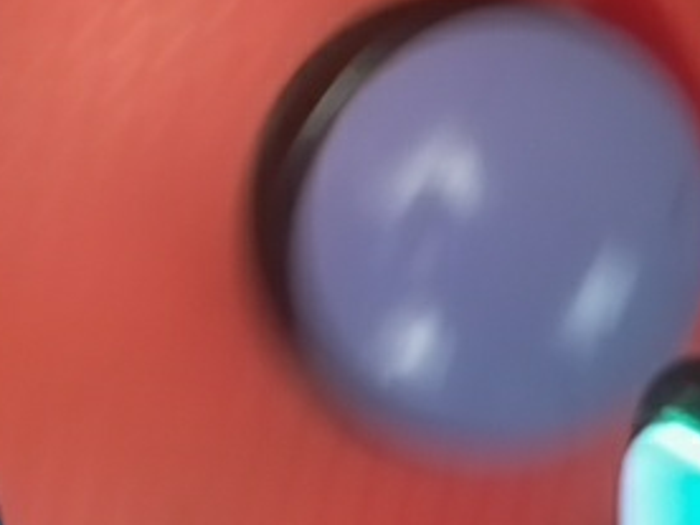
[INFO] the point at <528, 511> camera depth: 7.2 inches
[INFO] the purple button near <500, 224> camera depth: 5.3 inches
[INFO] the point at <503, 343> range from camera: 5.4 inches
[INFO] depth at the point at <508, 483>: 7.2 inches
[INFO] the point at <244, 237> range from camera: 6.6 inches
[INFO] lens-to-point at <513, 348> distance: 5.5 inches
